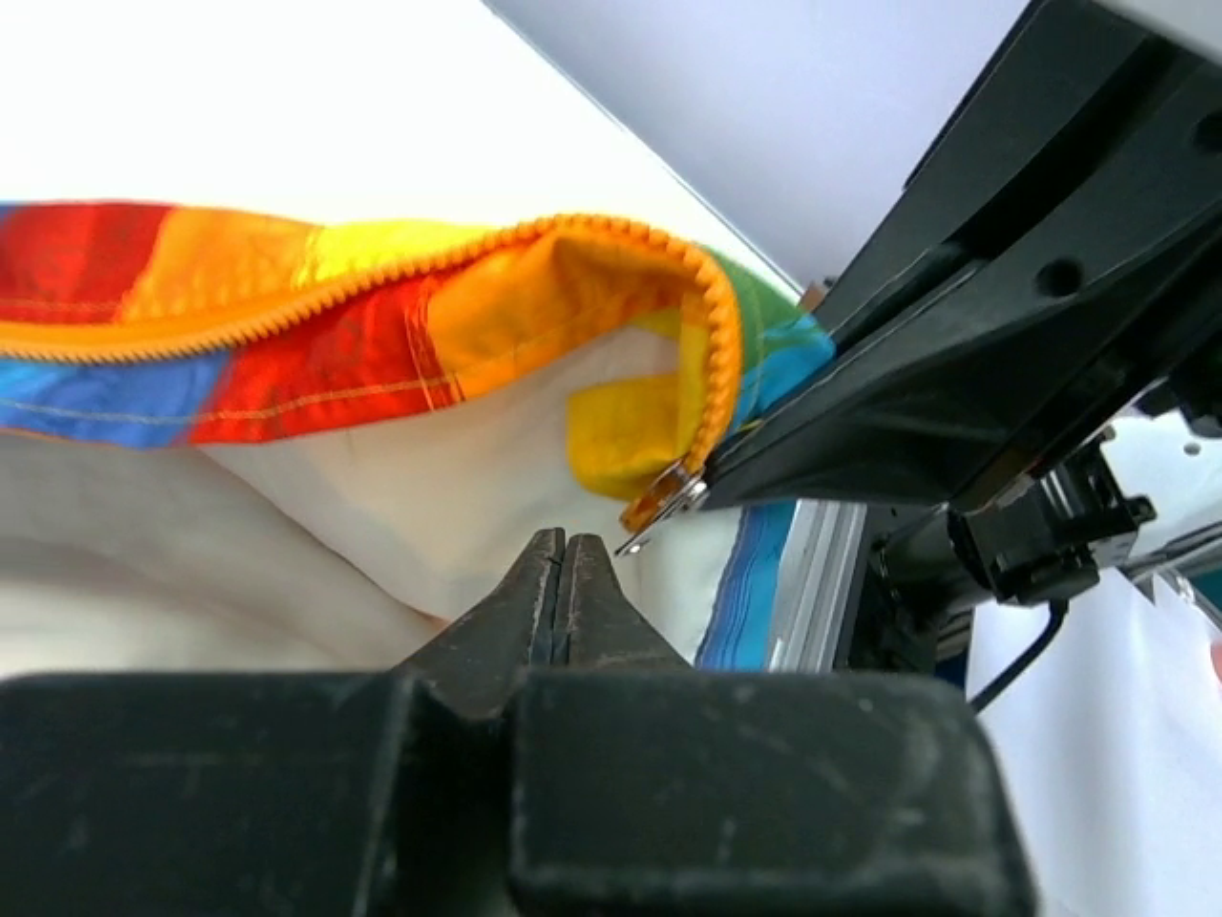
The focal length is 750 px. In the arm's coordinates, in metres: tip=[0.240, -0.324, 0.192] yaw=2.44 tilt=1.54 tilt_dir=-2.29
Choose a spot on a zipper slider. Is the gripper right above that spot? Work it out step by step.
Zipper slider: pixel (676, 491)
Going straight down, the gripper lands at: (328, 762)
Gap right in the picture ~ 0.016 m
Gap up in the picture ~ 0.011 m
Picture right, in the arm's axes = (cos(yaw), sin(yaw)) = (cos(2.44), sin(2.44)) = (-0.764, 0.645)
Picture up, in the arm's axes = (-sin(yaw), cos(yaw)) = (-0.645, -0.764)
Move = gap right * picture right + gap up * picture up = 0.016 * (-0.764, 0.645) + 0.011 * (-0.645, -0.764) = (-0.019, 0.002) m
Goal = tip + move = (0.240, -0.324) + (-0.019, 0.002) = (0.221, -0.322) m
Length of the move = sqrt((-0.019)**2 + 0.002**2) = 0.019 m
Lined up (within 0.02 m)? 0.019 < 0.02, so yes
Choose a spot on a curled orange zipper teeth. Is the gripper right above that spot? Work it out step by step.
Curled orange zipper teeth: pixel (163, 339)
Going straight down, the gripper lands at: (328, 762)
Gap right in the picture ~ -0.086 m
Gap up in the picture ~ 0.046 m
Picture right, in the arm's axes = (cos(yaw), sin(yaw)) = (cos(2.44), sin(2.44)) = (-0.764, 0.645)
Picture up, in the arm's axes = (-sin(yaw), cos(yaw)) = (-0.645, -0.764)
Move = gap right * picture right + gap up * picture up = -0.086 * (-0.764, 0.645) + 0.046 * (-0.645, -0.764) = (0.036, -0.091) m
Goal = tip + move = (0.240, -0.324) + (0.036, -0.091) = (0.276, -0.415) m
Length of the move = sqrt(0.036**2 + (-0.091)**2) = 0.098 m
Lined up (within 0.02 m)? 0.098 >= 0.02, so no
